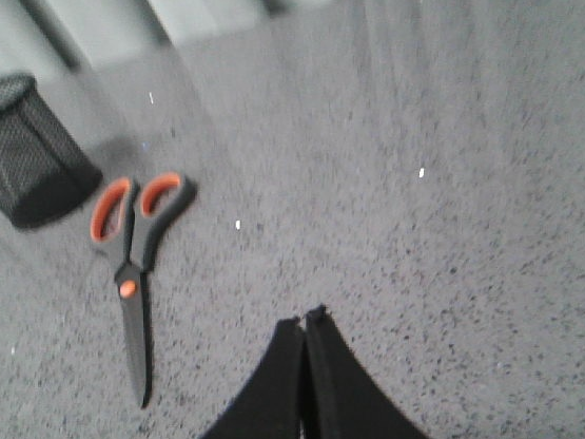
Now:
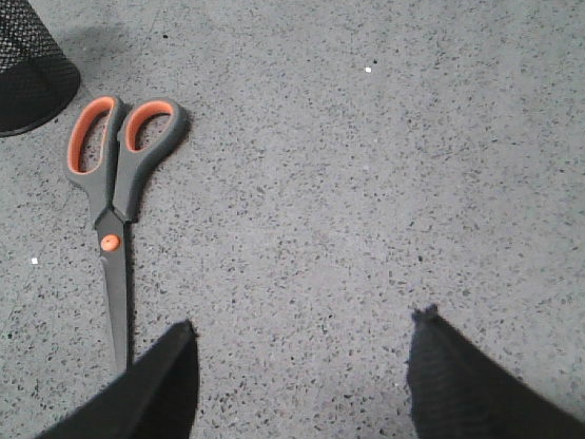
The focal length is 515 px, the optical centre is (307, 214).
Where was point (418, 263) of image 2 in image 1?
[407, 255]
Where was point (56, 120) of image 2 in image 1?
[80, 207]
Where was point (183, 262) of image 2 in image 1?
[194, 294]
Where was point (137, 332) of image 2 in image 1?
[155, 359]
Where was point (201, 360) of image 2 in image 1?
[217, 371]
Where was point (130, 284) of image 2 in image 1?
[147, 320]
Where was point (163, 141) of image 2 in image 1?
[173, 204]
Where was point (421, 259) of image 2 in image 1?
[408, 251]
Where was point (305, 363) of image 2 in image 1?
hidden
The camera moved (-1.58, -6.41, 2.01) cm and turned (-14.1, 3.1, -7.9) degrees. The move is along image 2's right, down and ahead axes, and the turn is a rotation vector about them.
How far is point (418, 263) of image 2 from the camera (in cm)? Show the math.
Match in image 1: (407, 255)
Lens distortion: small
Without the rotation = (407, 255) rotated by (14.1, -3.1, 7.9) degrees = (381, 139)
Parallax in y = 139 − 263 = -124 px
Pixels from centre = 139 − 214 = -75 px
Depth = (focal length × move down − pixels from centre × move ahead) / parallax = (515 × (-6.41) − (-75) × 2.01) / (-124) = (-3301.15 − (-150.75)) / (-124) = -3150.4 / (-124) = 25.4 cm
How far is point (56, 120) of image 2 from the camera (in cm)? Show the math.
Match in image 1: (80, 207)
Lens distortion: small
Without the rotation = (80, 207) rotated by (14.1, -3.1, 7.9) degrees = (48, 40)
Parallax in y = 40 − 120 = -80 px
Pixels from centre = 40 − 214 = -174 px
Depth = (focal length × move down − pixels from centre × move ahead) / parallax = (515 × (-6.41) − (-174) × 2.01) / (-80) = (-3301.15 − (-349.74)) / (-80) = -2951.41 / (-80) = 36.9 cm
